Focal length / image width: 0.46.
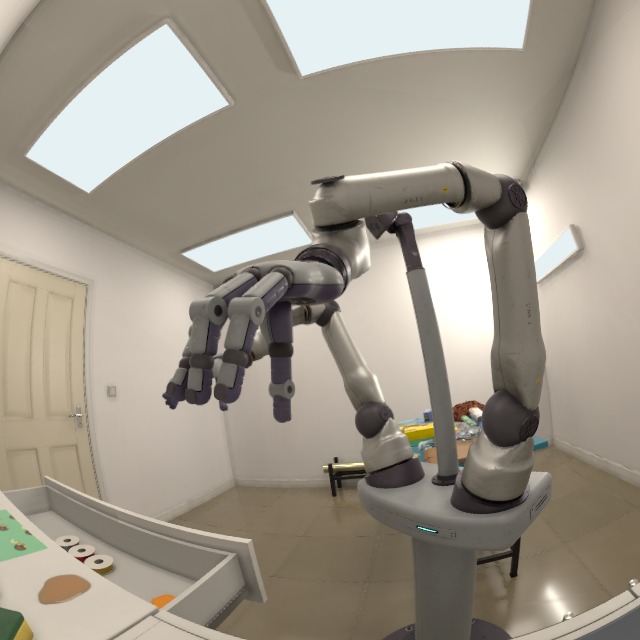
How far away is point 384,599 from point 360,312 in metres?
2.52

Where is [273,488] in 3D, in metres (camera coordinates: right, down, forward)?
(-0.515, 1.866, 2.906)

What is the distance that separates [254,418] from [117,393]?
159.6 cm

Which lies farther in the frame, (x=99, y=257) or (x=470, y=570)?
(x=99, y=257)

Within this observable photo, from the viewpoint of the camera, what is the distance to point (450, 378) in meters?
2.67

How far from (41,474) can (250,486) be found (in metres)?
2.35

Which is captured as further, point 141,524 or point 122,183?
point 122,183

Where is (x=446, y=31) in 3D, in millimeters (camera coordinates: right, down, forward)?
(572, -1304, 799)

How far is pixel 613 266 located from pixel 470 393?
178.7 cm

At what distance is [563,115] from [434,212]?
1.49 metres

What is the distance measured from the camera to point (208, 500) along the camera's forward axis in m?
2.55

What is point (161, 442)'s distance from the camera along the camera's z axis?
2.23 meters

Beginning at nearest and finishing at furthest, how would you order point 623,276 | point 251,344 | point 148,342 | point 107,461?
point 251,344 < point 623,276 < point 107,461 < point 148,342

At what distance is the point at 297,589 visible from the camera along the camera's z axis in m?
1.10

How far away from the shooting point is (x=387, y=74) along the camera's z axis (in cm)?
111.9

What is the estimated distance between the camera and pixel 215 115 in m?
1.25

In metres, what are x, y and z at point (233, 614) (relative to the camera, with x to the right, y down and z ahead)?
(-0.409, 1.394, 0.869)

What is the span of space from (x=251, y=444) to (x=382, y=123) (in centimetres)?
326.2

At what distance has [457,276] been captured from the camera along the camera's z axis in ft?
9.23

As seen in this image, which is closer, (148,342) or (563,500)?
(563,500)

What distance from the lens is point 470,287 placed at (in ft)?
9.04

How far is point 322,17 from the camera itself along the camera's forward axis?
2.500 ft

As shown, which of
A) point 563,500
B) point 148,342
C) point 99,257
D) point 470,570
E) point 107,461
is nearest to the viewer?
point 470,570
